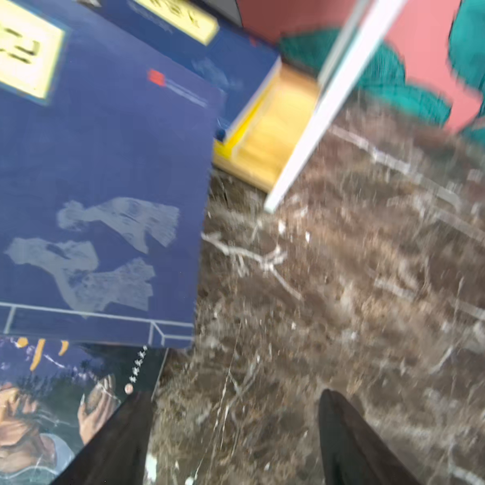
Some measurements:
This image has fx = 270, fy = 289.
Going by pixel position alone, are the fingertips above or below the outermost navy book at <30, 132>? below
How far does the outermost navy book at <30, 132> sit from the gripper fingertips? 128 millimetres
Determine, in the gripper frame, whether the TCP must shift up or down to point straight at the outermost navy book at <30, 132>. up
